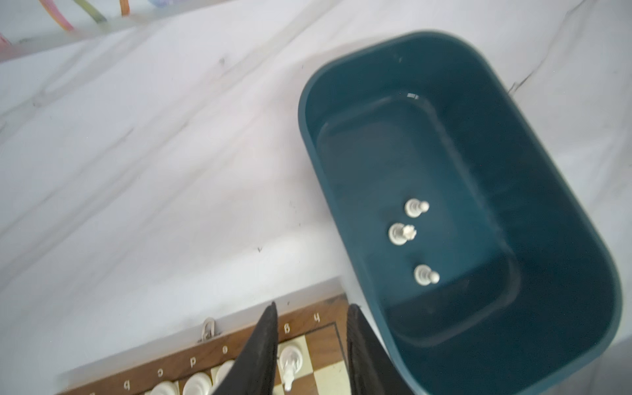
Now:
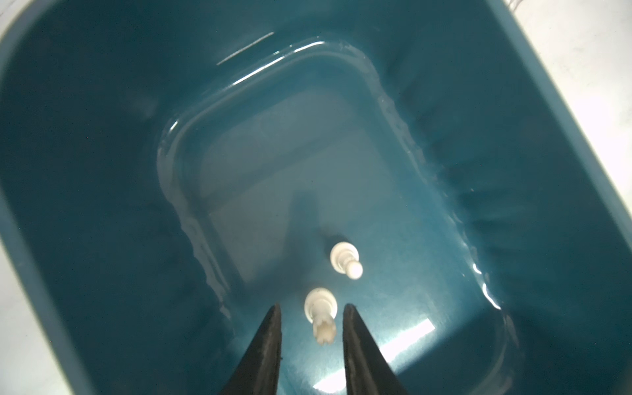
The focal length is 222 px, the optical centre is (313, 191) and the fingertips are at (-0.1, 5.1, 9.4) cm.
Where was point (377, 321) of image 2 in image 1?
[431, 248]
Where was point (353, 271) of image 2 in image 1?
[420, 212]
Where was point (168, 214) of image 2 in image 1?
[321, 166]
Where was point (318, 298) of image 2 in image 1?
[397, 227]
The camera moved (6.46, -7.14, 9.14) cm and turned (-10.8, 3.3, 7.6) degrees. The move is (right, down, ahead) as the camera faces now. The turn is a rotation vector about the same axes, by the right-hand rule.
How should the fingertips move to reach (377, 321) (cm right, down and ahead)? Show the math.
In image 1: (431, 248)
Lens distortion: small
Corrected for the turn = (431, 248) rotated by (10.8, -3.3, -7.6) degrees = (416, 190)
Disparity in y = 190 − 321 = -131 px
Pixels from centre = 190 − 191 = -1 px
Depth = (focal length × move down − pixels from centre × move ahead) ÷ disparity = (222 × (-7.14) − (-1) × 9.14) ÷ (-131) = (-1585.08 − (-9.14)) ÷ (-131) = -1575.94 ÷ (-131) = 12.0 cm
Right of the camera ≈ 3.5 cm
Down from the camera ≈ 6.5 cm
From the fingertips = (right, down, depth) − fingertips = (3.5, 6.5, 12.0) − (-0.1, 5.1, 9.4) = (3.6, 1.4, 2.6) cm
Would the fingertips close on that exact spot? no
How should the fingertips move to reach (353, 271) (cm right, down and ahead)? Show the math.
In image 1: (420, 212)
Lens distortion: small
Corrected for the turn = (420, 212) rotated by (10.8, -3.3, -7.6) degrees = (404, 157)
Disparity in y = 157 − 271 = -114 px
Pixels from centre = 157 − 191 = -34 px
Depth = (focal length × move down − pixels from centre × move ahead) ÷ disparity = (222 × (-7.14) − (-34) × 9.14) ÷ (-114) = (-1585.08 − (-310.76)) ÷ (-114) = -1274.32 ÷ (-114) = 11.2 cm
Right of the camera ≈ 2.0 cm
Down from the camera ≈ 3.7 cm
From the fingertips = (right, down, depth) − fingertips = (2.0, 3.7, 11.2) − (-0.1, 5.1, 9.4) = (2.1, -1.4, 1.8) cm
Would the fingertips close on that exact spot? no
